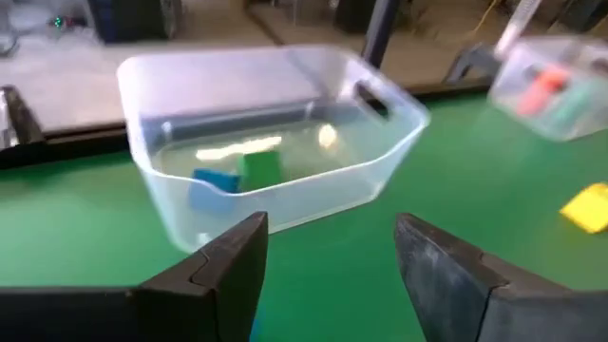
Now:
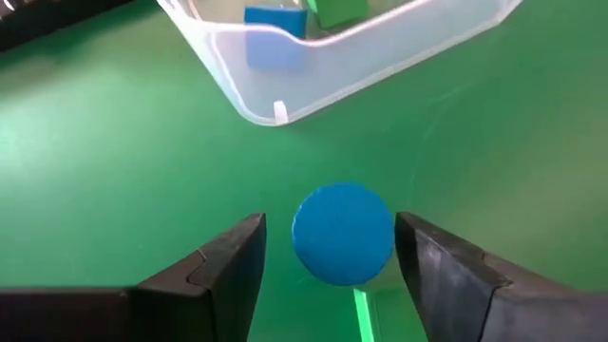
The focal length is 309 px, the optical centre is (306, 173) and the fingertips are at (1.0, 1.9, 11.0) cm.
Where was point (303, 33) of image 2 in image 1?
[234, 190]
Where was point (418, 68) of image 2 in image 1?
[314, 224]
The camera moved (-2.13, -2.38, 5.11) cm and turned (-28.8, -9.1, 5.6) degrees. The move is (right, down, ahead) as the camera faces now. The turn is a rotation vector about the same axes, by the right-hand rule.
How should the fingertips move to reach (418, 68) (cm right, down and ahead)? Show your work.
In image 1: (314, 224)
Lens distortion: small
With the camera's turn undone = (314, 224) rotated by (28.8, 9.1, -5.6) degrees = (364, 60)
Shift in x = 364 - 418 = -54 px
Pixels from centre = 364 - 306 = 58 px
Depth = (focal length * move right - pixels from centre * move ahead) / shift = (309 * (-2.13) - 58 * 5.11) / (-54) = (-658.17 - 296.38) / (-54) = -954.55 / (-54) = 17.7 cm
Right of the camera = (x - centre x) * depth / focal length = (418 - 306) * 17.7 / 309 = 6.4 cm
Down from the camera = (y - centre y) * depth / focal length = (68 - 173) * 17.7 / 309 = -6.0 cm
Offset = (right, down, depth) - fingertips = (6.4, -6.0, 17.7) - (1.0, 1.9, 11.0) = (5.4, -7.9, 6.7) cm
Between the fingers? no
